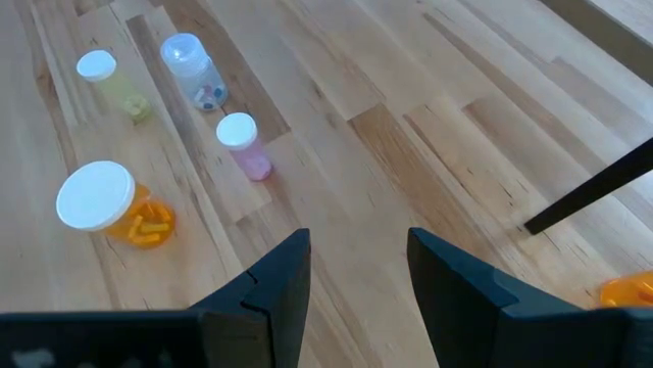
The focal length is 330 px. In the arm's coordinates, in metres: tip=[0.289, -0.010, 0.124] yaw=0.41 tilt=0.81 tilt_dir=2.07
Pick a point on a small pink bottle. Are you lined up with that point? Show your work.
Small pink bottle: at (245, 146)
Where the gripper would land if lowered vertically: (366, 296)
Error right in the image ~ -0.077 m
Error up in the image ~ 0.089 m
Image right, in the arm's axes = (cos(yaw), sin(yaw)) = (cos(0.41), sin(0.41)) = (0.917, 0.399)
Image up, in the arm's axes = (-sin(yaw), cos(yaw)) = (-0.399, 0.917)
Move = error right * image right + error up * image up = -0.077 * (0.917, 0.399) + 0.089 * (-0.399, 0.917) = (-0.106, 0.051) m
Goal = tip + move = (0.289, -0.010) + (-0.106, 0.051) = (0.183, 0.041) m
Distance to move = sqrt((-0.106)**2 + 0.051**2) = 0.118 m
Lined up (within 0.02 m)? 0.118 >= 0.02, so no
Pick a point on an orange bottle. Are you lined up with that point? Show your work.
Orange bottle: at (112, 209)
Where the gripper would land if lowered vertically: (366, 296)
Error right in the image ~ -0.151 m
Error up in the image ~ 0.043 m
Image right, in the arm's axes = (cos(yaw), sin(yaw)) = (cos(0.41), sin(0.41)) = (0.917, 0.399)
Image up, in the arm's axes = (-sin(yaw), cos(yaw)) = (-0.399, 0.917)
Move = error right * image right + error up * image up = -0.151 * (0.917, 0.399) + 0.043 * (-0.399, 0.917) = (-0.156, -0.021) m
Goal = tip + move = (0.289, -0.010) + (-0.156, -0.021) = (0.133, -0.031) m
Distance to move = sqrt((-0.156)**2 + (-0.021)**2) = 0.157 m
Lined up (within 0.02 m)? 0.157 >= 0.02, so no
